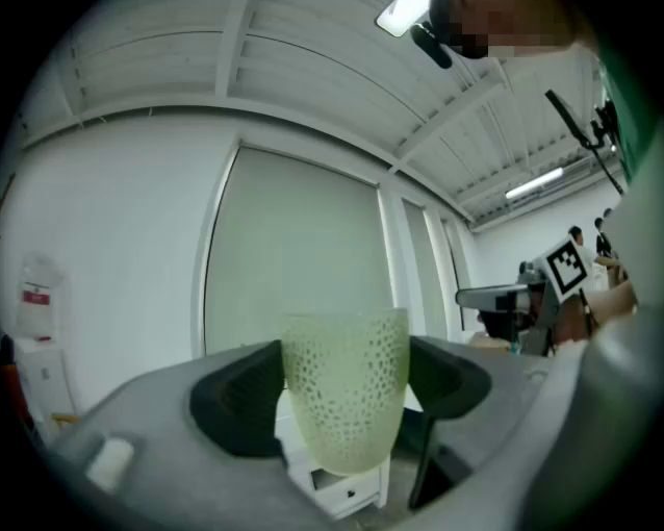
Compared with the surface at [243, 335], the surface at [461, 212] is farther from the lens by 2.02m.
